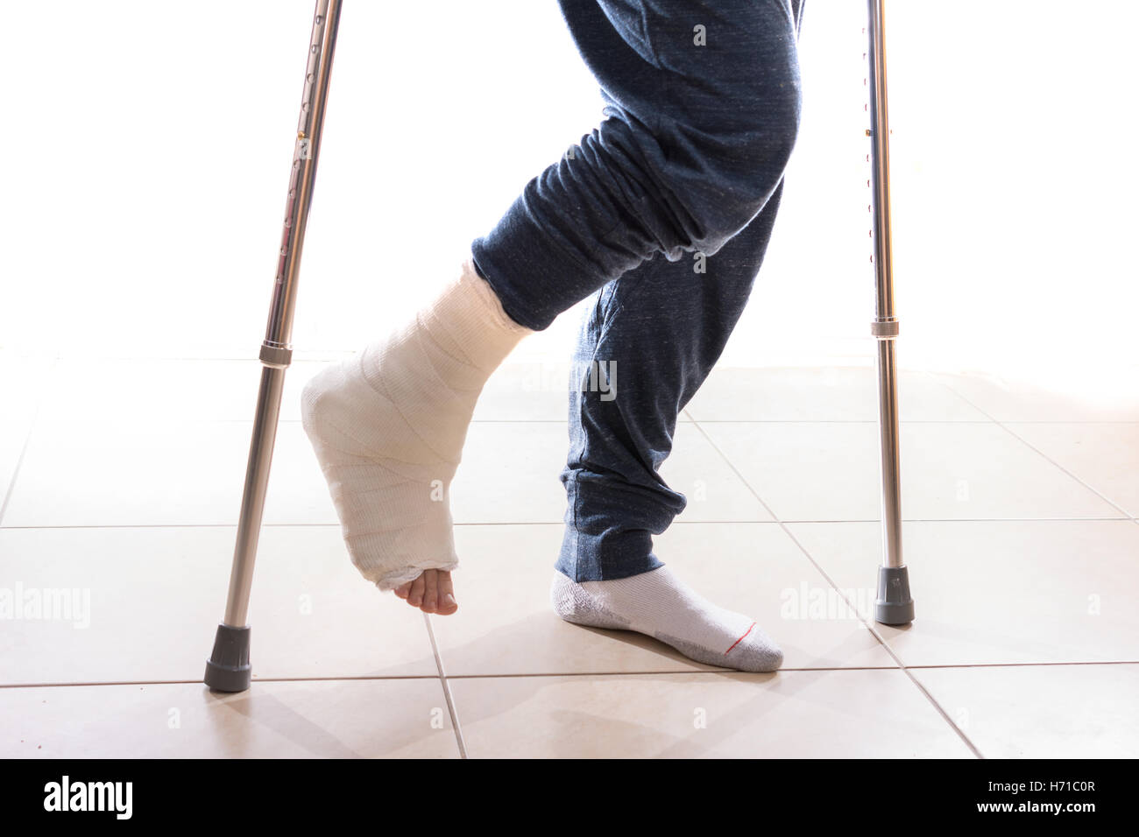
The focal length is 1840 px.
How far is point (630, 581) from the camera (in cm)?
185.1
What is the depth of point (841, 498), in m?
2.32
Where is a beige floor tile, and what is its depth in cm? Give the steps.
Pixel: (703, 715)
Edge pixels: (456, 711), (944, 720)
Size in pixels = sqrt((944 - 456)^2 + (720 - 711)^2) = 488 px
True size ≈ 45.0 cm
Distance from the camera = focal length * true size / size in pixels = 1840 * 45.0 / 488 = 169.7 cm
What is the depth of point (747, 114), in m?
1.44
